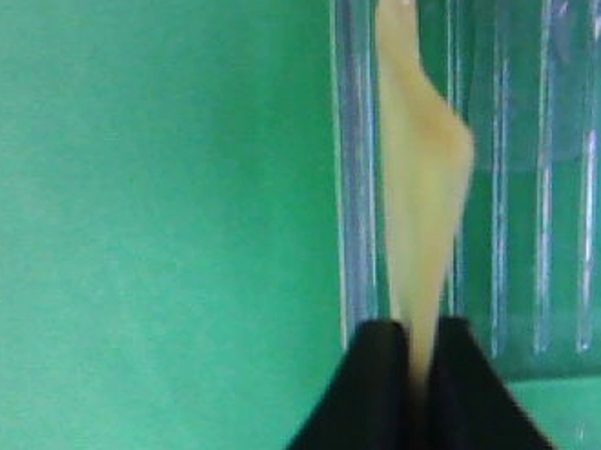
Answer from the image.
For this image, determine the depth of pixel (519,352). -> about 22.8 cm
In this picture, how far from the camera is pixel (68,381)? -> about 23.0 cm
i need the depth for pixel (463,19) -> about 19.9 cm
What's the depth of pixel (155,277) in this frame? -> about 22.1 cm
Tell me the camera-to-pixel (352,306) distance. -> about 22.3 cm
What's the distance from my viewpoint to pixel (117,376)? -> about 23.0 cm
